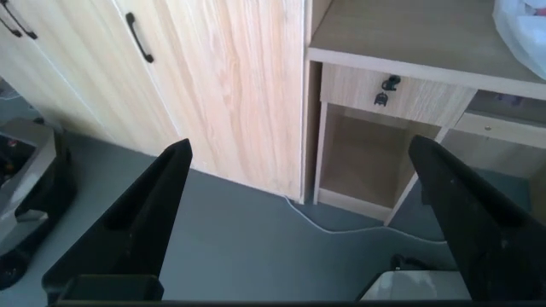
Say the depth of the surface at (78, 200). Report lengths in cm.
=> 111.8 cm from the camera.
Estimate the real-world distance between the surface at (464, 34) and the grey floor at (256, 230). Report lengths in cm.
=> roughly 85.1 cm
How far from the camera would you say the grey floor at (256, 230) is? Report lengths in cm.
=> Maybe 105.6 cm.
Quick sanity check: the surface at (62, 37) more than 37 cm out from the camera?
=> yes
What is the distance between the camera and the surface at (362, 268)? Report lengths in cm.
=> Roughly 96.8 cm from the viewpoint.
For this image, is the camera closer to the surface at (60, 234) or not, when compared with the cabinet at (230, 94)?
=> no
